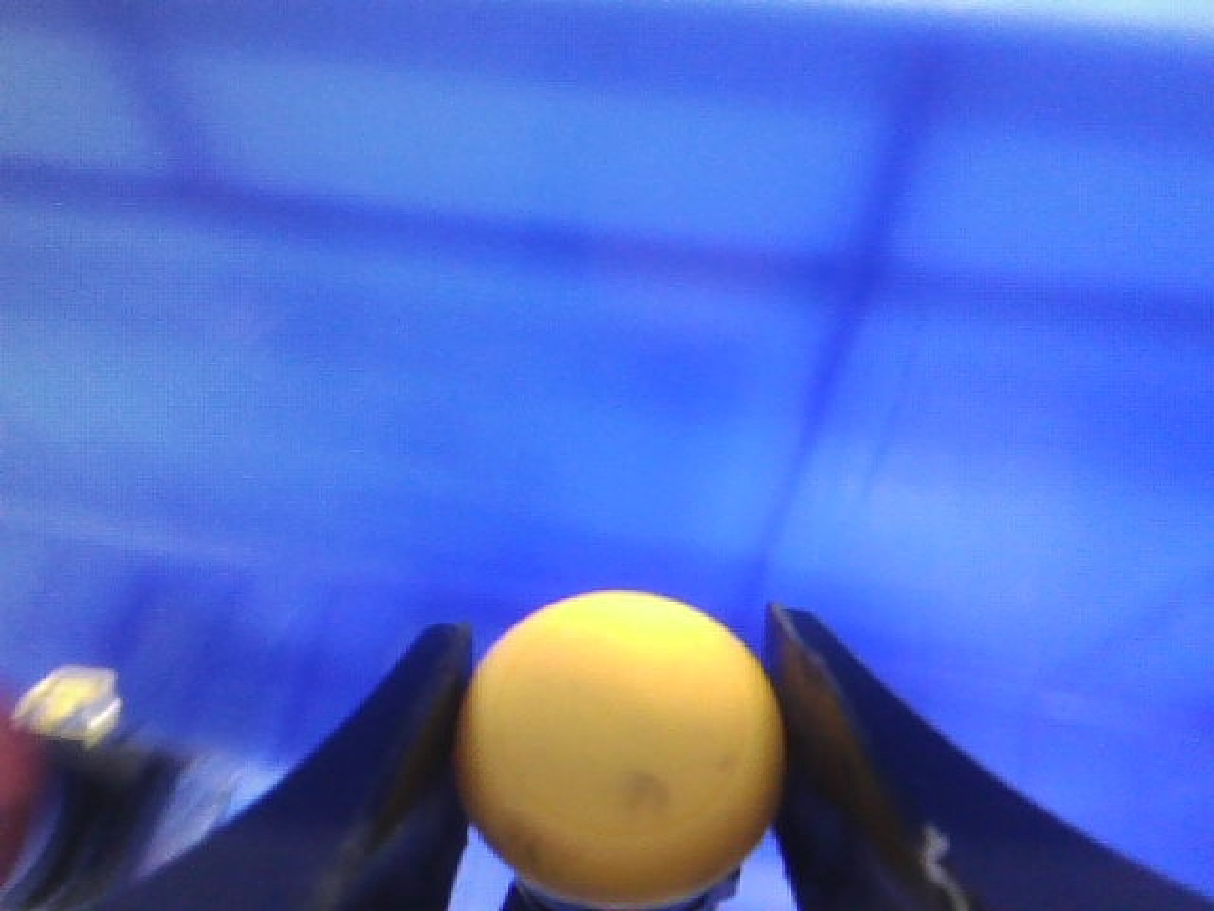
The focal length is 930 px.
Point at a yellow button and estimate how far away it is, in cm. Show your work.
Location: (621, 741)
Edges: (456, 750), (782, 750)
Span in the image = 782 − 456 = 326 px
Actual span ≈ 3.4 cm
Distance from the camera = focal length × actual span ÷ span in the image = 930 × 3.4 ÷ 326 = 9.7 cm
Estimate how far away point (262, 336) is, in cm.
13.0
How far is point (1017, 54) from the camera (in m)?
0.074
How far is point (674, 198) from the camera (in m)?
0.093
